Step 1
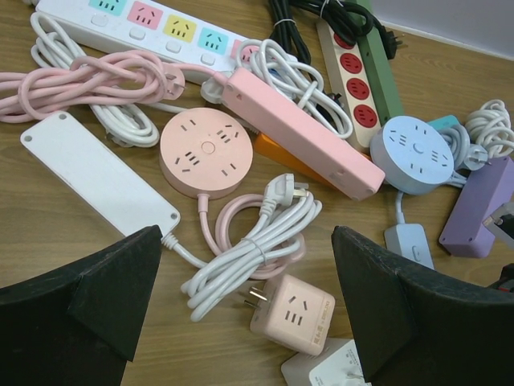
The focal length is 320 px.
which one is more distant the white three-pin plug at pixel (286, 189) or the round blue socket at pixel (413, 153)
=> The round blue socket.
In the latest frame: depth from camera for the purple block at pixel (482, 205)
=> 0.41 m.
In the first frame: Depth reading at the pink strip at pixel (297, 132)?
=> 0.33 m.
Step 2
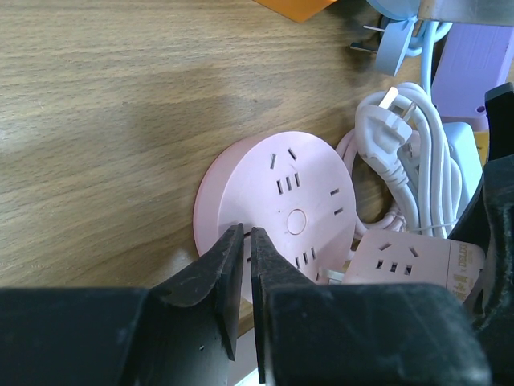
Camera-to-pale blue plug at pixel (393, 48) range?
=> 0.21 m.
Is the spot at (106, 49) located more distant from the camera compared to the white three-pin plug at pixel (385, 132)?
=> No.
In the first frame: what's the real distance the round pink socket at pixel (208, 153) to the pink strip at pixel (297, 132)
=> 0.10 m.
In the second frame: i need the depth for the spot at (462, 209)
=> 0.23 m.
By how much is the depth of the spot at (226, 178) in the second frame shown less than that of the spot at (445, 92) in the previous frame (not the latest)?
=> 0.40 m.
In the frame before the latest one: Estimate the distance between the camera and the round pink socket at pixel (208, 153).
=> 0.34 m.
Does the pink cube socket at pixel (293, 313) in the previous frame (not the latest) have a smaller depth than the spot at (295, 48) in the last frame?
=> No.
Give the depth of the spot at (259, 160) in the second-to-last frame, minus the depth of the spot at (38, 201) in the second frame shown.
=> 0.26 m.
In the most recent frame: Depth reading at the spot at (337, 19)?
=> 0.22 m.
